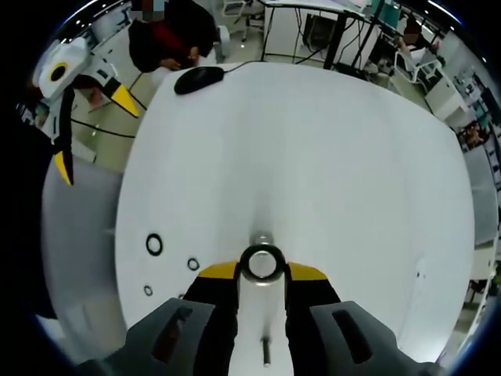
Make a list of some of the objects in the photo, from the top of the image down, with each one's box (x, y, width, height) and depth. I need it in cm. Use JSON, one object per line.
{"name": "white desk", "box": [116, 63, 358, 298], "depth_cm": 22.7}
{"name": "black computer mouse", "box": [174, 67, 51, 28], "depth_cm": 26.2}
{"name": "silver metal cylinder", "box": [250, 231, 23, 14], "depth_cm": 21.0}

